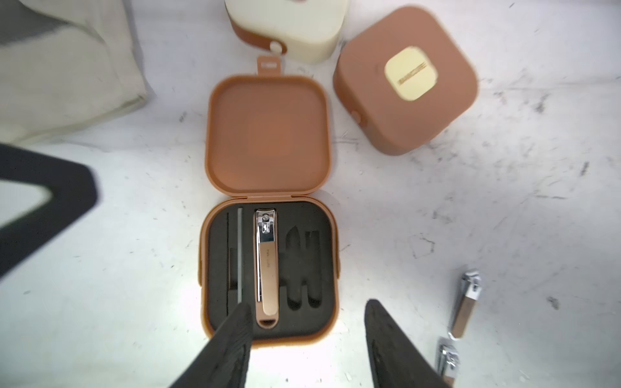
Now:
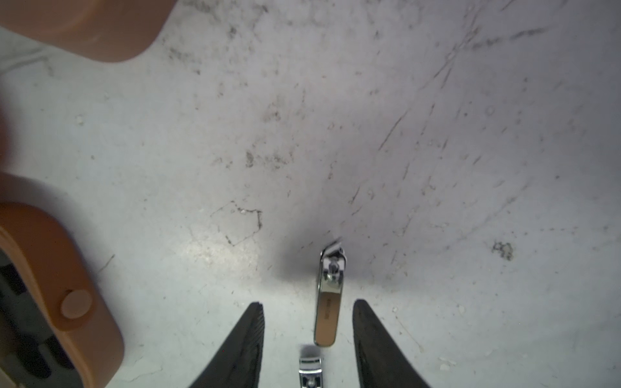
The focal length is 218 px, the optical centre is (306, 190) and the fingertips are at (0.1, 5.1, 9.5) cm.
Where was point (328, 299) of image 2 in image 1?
[468, 303]
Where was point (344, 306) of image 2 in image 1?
[473, 313]
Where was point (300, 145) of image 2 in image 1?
[459, 215]
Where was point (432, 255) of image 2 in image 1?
[517, 294]
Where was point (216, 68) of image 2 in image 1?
[429, 171]
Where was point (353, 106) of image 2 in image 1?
[485, 205]
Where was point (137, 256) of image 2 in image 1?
[362, 249]
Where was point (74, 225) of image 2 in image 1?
[337, 221]
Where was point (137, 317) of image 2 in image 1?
[347, 287]
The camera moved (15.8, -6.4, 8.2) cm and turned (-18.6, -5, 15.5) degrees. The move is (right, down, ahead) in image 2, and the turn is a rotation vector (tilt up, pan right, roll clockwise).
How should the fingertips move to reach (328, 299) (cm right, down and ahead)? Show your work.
Match in image 1: (468, 303)
Lens distortion: small
Without the rotation = (468, 303) rotated by (18.6, 5, -15.5) degrees = (501, 182)
Parallax in x = 501 - 328 = 173 px
Pixels from centre = 501 - 306 = 195 px
Depth = (focal length · move right - pixels from centre · move ahead) / parallax = (218 · 15.8 - 195 · 8.2) / 173 = (3444.4 - 1599) / 173 = 1845.4 / 173 = 10.7 cm
Right of the camera ≈ 1.0 cm
Down from the camera ≈ 5.0 cm
From the fingertips = (right, down, depth) - fingertips = (1.0, 5.0, 10.7) - (0.1, 5.1, 9.5) = (0.9, -0.1, 1.2) cm
Between the fingers? maybe
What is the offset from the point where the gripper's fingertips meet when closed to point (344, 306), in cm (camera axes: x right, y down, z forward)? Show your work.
Match in image 1: (473, 313)
Lens distortion: small
Without the rotation = (473, 313) rotated by (18.6, 5, -15.5) degrees = (506, 190)
Parallax in x = 506 - 344 = 162 px
Pixels from centre = 506 - 306 = 200 px
Depth = (focal length · move right - pixels from centre · move ahead) / parallax = (218 · 15.8 - 200 · 8.2) / 162 = (3444.4 - 1640) / 162 = 1804.4 / 162 = 11.1 cm
Right of the camera ≈ 1.9 cm
Down from the camera ≈ 5.5 cm
From the fingertips = (right, down, depth) - fingertips = (1.9, 5.5, 11.1) - (0.1, 5.1, 9.5) = (1.8, 0.4, 1.6) cm
Between the fingers? maybe
